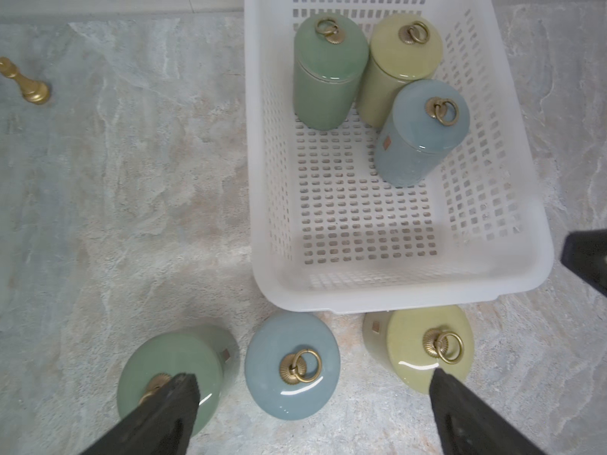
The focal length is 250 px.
(1) Of the marbled table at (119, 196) and the green canister at (328, 78), which sits deeper in the scene? Reply in plain English.
Solution: Of the marbled table and the green canister at (328, 78), the more distant from the viewpoint is the marbled table.
(2) How wide does the hand have to open to take the blue canister at (419, 138)? In mm, please. Reply in plain English.
Solution: The blue canister at (419, 138) has a width of 72 millimeters.
(3) Find the depth of the blue canister at (419, 138). In mm, please. Reply in plain English.
Solution: Judging by eye, the blue canister at (419, 138) is 253 millimeters from the camera.
(4) What is the Euclidean distance between the marbled table and the blue canister at (419, 138)? In mm, please. Reply in plain English.
Solution: A string stretched from the marbled table to the blue canister at (419, 138) would measure 344 millimeters.
